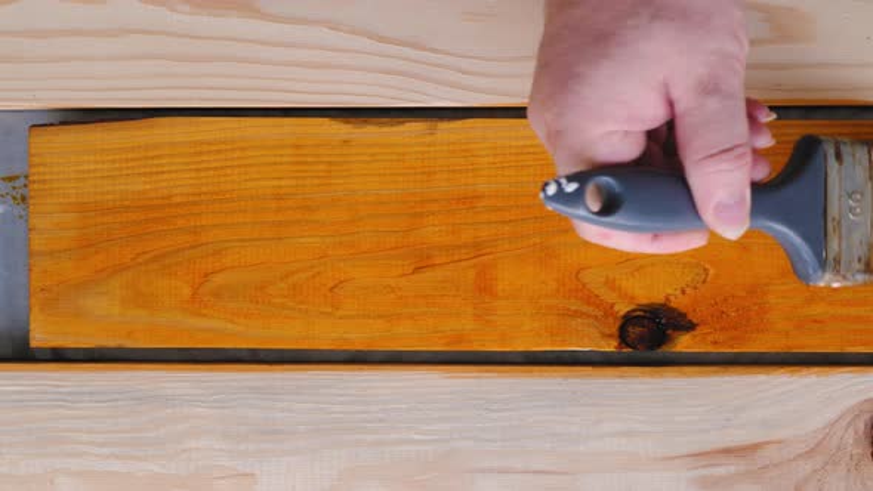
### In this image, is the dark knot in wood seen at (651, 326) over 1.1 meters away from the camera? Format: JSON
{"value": false}

